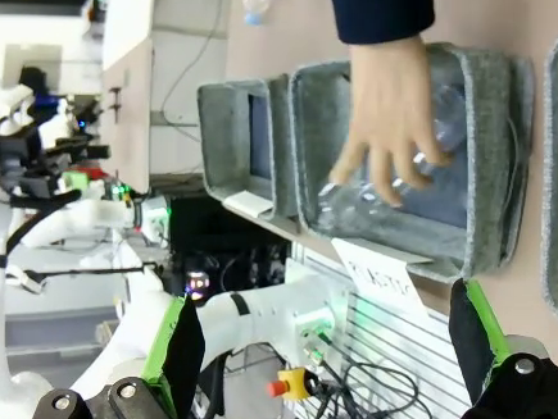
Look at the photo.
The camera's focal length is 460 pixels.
(1) What's the depth of the point at <22, 71> in this frame? (Unit: centimetres) Round it.
Solution: 460
(2) What's the depth of the point at <168, 80> in this frame? (Unit: centimetres) Round it.
Solution: 191
(3) What's the depth of the point at <431, 112> in this frame? (Unit: centimetres) Round it.
Solution: 38
(4) What's the depth of the point at <171, 382> in this frame? (Unit: centimetres) Round it.
Solution: 12
(5) What's the depth of the point at <237, 191> in this frame? (Unit: centimetres) Round it.
Solution: 93
(6) What's the depth of the point at <243, 269> in this frame? (Unit: centimetres) Round it.
Solution: 248
(7) If I'm looking through this camera, how far away is the point at <312, 405>? (Unit: centimetres) Round it.
Solution: 101
(8) How far apart are the point at <431, 112> and the point at <171, 382> in real space, point to point? (Unit: centimetres) Round it.
Solution: 33
